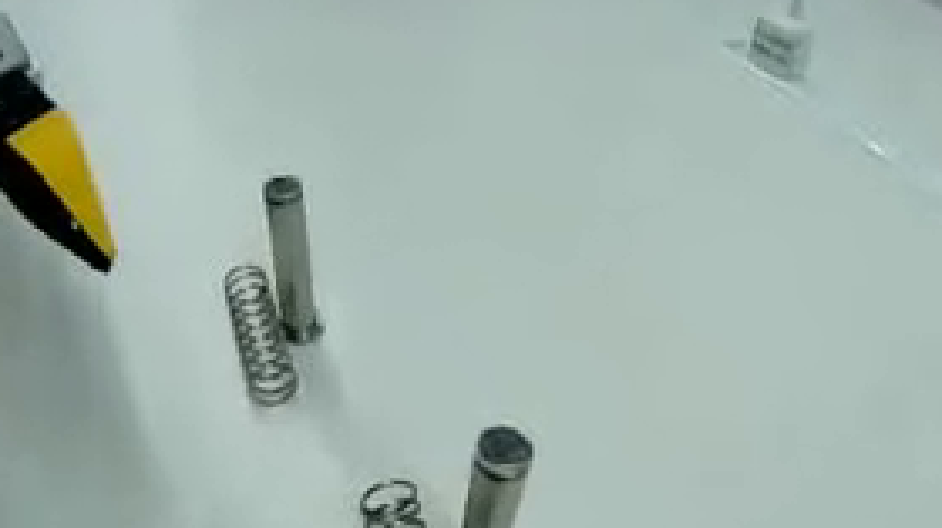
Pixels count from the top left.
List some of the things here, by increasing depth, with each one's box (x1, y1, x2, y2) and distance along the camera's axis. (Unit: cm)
1. metal pin: [262, 175, 323, 343]; 19.5 cm
2. metal spring: [225, 266, 299, 407]; 21.4 cm

